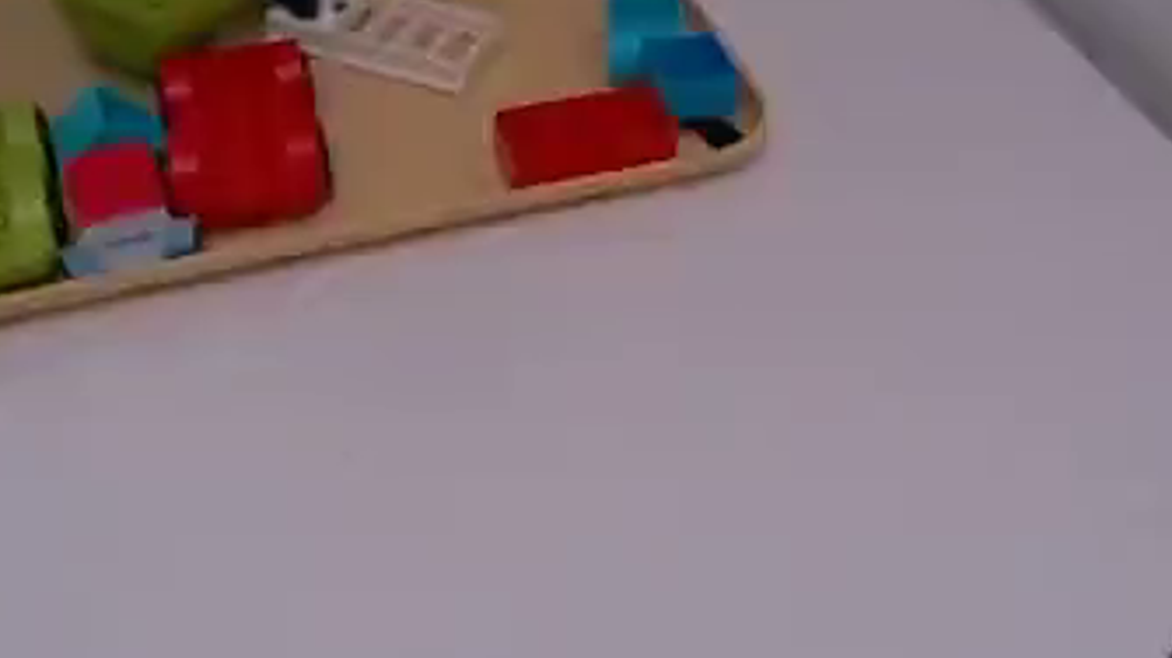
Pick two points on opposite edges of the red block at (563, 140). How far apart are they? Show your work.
Actual size ≈ 6.9 cm
Edge pixels: (497, 153), (672, 120)
Size in pixels = sqrt((672 - 497)^2 + (153 - 120)^2) = 178 px
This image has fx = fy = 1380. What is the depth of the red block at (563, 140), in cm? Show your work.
Distance from the camera = focal length * actual size / size in pixels = 1380 * 6.9 / 178 = 53.5 cm
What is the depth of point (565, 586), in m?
0.40
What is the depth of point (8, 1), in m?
0.63
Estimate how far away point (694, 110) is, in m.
0.54
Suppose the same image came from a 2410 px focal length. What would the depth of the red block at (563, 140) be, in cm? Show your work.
Distance from the camera = focal length * actual size / size in pixels = 2410 * 6.9 / 178 = 93.4 cm
